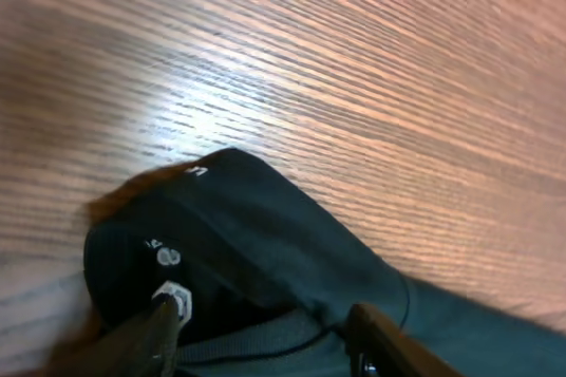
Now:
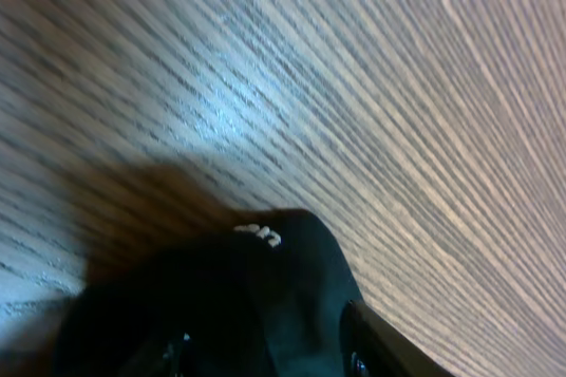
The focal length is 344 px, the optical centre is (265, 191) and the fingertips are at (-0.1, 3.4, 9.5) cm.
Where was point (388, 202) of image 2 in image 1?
[292, 118]
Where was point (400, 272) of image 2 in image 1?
[336, 168]
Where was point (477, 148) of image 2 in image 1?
[351, 50]
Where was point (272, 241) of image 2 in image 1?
[199, 172]
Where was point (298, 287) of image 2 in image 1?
[226, 195]
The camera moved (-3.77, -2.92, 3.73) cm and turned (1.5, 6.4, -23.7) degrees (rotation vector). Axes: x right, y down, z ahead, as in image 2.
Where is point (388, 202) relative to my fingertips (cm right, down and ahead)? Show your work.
Same point in image 1: (292, 118)
Lens distortion: small
Corrected for the turn = (292, 118) rotated by (-1.5, -6.4, 23.7) degrees = (279, 137)
Disparity in x = 279 - 388 = -109 px
Pixels from centre = 279 - 265 = 14 px
Depth = (focal length * move right - pixels from centre * move ahead) / disparity = (344 * (-3.77) - 14 * 3.73) / (-109) = (-1296.88 - 52.22) / (-109) = -1349.1 / (-109) = 12.4 cm
Right of the camera = (x - centre x) * depth / focal length = (388 - 265) * 12.4 / 344 = 4.4 cm
Down from the camera = (y - centre y) * depth / focal length = (202 - 191) * 12.4 / 344 = 0.4 cm
Offset = (right, down, depth) - fingertips = (4.4, 0.4, 12.4) - (-0.1, 3.4, 9.5) = (4.5, -3.0, 2.9) cm
Between the fingers? no
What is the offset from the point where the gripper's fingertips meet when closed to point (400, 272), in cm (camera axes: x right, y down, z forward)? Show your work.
Same point in image 1: (336, 168)
Lens distortion: small
Corrected for the turn = (336, 168) rotated by (-1.5, -6.4, 23.7) degrees = (299, 199)
Disparity in x = 299 - 400 = -101 px
Pixels from centre = 299 - 265 = 34 px
Depth = (focal length * move right - pixels from centre * move ahead) / disparity = (344 * (-3.77) - 34 * 3.73) / (-101) = (-1296.88 - 126.82) / (-101) = -1423.7 / (-101) = 14.1 cm
Right of the camera = (x - centre x) * depth / focal length = (400 - 265) * 14.1 / 344 = 5.5 cm
Down from the camera = (y - centre y) * depth / focal length = (272 - 191) * 14.1 / 344 = 3.3 cm
Offset = (right, down, depth) - fingertips = (5.5, 3.3, 14.1) - (-0.1, 3.4, 9.5) = (5.6, -0.1, 4.6) cm
Between the fingers? no
